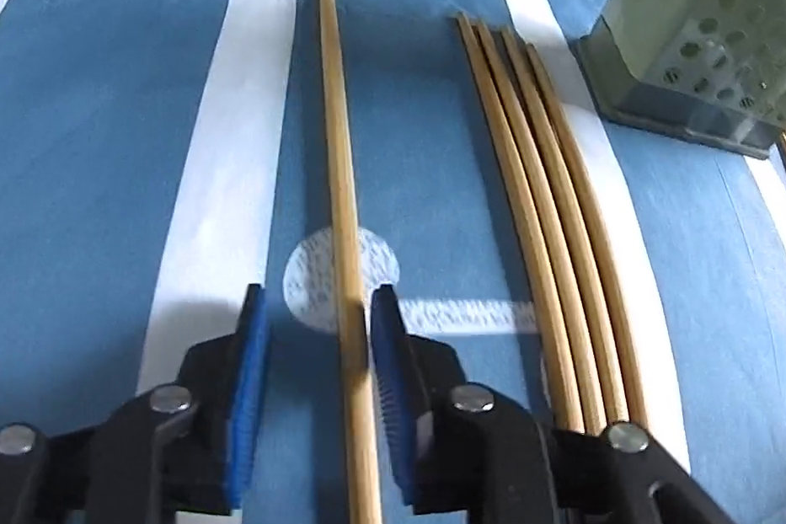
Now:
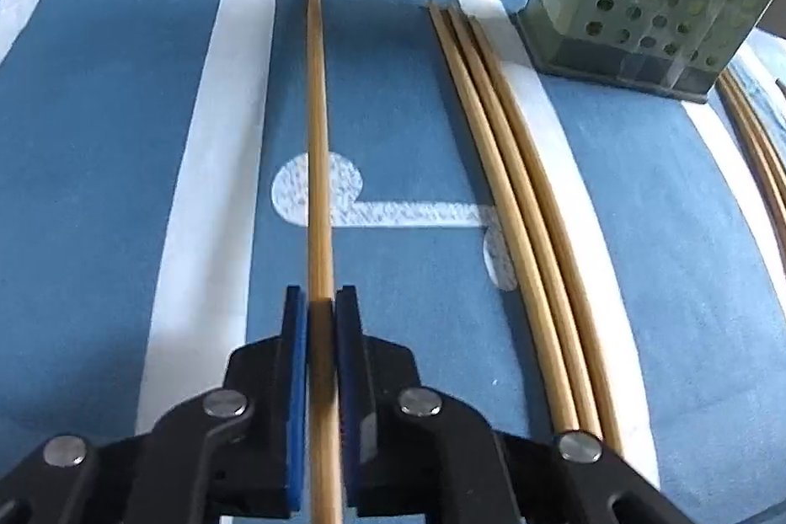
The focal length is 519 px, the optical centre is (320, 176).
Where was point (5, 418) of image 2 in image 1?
out of view
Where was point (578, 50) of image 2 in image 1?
[649, 97]
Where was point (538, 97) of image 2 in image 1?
[602, 150]
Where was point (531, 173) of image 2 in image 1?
[598, 259]
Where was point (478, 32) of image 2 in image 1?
[537, 64]
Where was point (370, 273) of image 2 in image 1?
hidden
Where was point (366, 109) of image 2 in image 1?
[406, 167]
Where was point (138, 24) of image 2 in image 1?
[126, 31]
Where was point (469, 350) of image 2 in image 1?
hidden
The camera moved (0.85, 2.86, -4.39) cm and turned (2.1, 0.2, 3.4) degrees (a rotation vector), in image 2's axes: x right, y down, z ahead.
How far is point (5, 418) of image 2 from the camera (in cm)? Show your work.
In image 1: out of view, so can't triangulate
Depth by eye ≈ 11.7 cm
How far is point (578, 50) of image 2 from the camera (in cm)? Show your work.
In image 1: (649, 97)
Lens distortion: too large to triangulate
Depth by eye ≈ 23.4 cm
